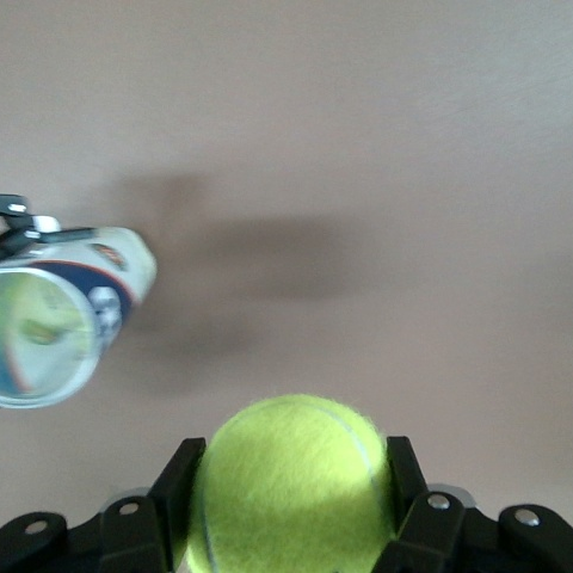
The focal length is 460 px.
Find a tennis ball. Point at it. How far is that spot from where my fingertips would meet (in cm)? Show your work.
Where the fingertips would meet: pixel (295, 456), depth: about 16.4 cm
Tennis ball: pixel (290, 498), depth: about 11.5 cm
Ahead = object depth - fingertip depth = 11.5 - 16.4 = -4.9 cm
Right of the fingertips: about 0.2 cm
Down from the fingertips: about -0.7 cm
Total distance = sqrt(ahead^2 + right^2 + down^2) = sqrt((-4.9)^2 + 0.2^2 + (-0.7)^2) = 5.0 cm
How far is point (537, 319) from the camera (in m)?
0.41
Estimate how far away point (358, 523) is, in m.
0.12
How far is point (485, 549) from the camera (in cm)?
10.2
